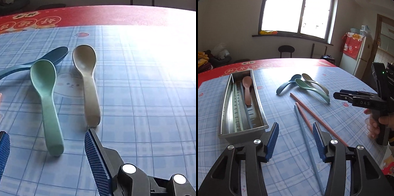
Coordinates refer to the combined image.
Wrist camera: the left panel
Give an estimate of the distance between the green spoon at [47, 100] and the dark blue spoon at [55, 55]. (Unit: mm) 107 millimeters
Give an estimate of the distance between the surface at [21, 65] and the beige spoon at [87, 80]. (Unit: mm) 110 millimeters
Give an estimate of the distance between the surface at [121, 97] and the surface at [134, 145]. (Unit: mm) 68 millimeters
Give an estimate of the distance between the surface at [71, 129] and the surface at [61, 41]. (Unit: mm) 222 millimeters
Give an estimate of the distance between the surface at [33, 180] and the surface at [107, 125]. (Unit: mm) 92 millimeters
Which is the closer of the two, the green spoon at [47, 100] or the surface at [61, 41]? the green spoon at [47, 100]
Depth of the dark blue spoon at [55, 55] from the viewer, in mm? 266 millimeters
